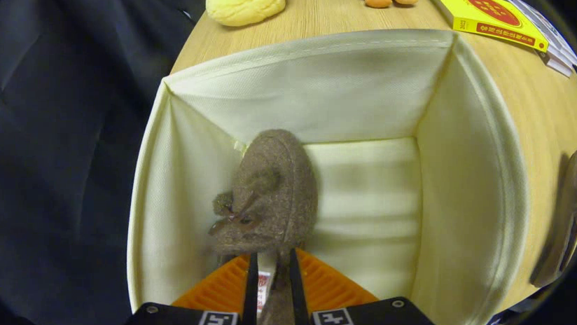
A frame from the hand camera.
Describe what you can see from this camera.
An open, cream-coloured fabric bin sits on a light wooden table, with a fuzzy brown slipper-like shoe inside it and a gripper with orange fingers reaching in from the bottom. Around the bin are a pale yellow object, some small orange-brown items and a yellow book with a red design. Dark fabric fills the left side of the view.
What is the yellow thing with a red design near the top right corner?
It looks like a book with a yellow and red cover.
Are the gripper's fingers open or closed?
The fingers are partly open, with a gap between them.
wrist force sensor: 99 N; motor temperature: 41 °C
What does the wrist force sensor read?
99 N
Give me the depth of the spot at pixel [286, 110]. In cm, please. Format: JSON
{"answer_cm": 18}
